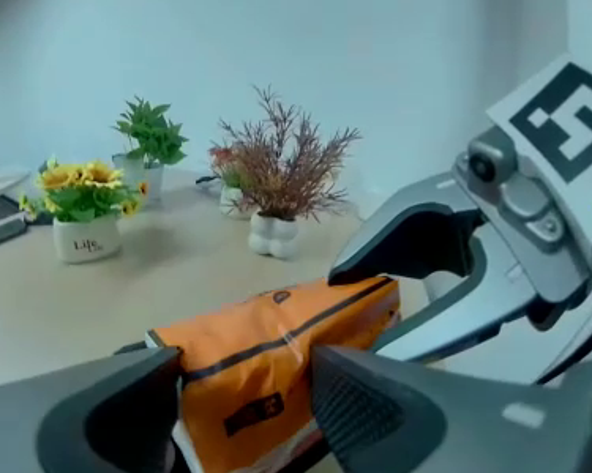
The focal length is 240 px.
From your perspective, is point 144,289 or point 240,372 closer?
point 240,372

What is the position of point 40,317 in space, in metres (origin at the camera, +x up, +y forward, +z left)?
(-0.121, 0.210, 0.358)

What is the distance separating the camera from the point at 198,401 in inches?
3.09

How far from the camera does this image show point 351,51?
26.43 inches

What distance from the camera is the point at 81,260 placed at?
0.326 meters

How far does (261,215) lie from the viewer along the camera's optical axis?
435mm

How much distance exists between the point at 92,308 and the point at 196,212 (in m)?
0.391

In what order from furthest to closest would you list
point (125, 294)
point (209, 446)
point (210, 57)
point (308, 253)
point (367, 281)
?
point (210, 57)
point (308, 253)
point (125, 294)
point (367, 281)
point (209, 446)

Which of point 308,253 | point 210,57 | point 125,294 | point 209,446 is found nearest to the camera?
point 209,446

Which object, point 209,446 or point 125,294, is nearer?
point 209,446

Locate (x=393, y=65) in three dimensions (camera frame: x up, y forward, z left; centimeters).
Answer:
(54.3, 67.0, -33.5)

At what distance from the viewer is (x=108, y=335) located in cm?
23.4

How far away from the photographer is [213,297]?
346 millimetres

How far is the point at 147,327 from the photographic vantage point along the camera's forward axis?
0.265 metres

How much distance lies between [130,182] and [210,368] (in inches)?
25.14

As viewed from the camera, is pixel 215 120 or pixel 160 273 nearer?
pixel 160 273

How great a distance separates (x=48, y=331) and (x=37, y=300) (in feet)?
0.270

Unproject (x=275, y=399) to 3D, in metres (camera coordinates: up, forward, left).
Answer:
(-0.084, 0.108, 0.008)

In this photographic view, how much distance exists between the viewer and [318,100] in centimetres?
75.1

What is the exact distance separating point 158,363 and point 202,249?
41.9 cm

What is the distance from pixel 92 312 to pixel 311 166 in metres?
0.420

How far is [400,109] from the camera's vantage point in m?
0.725

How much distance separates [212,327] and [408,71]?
2.971 feet
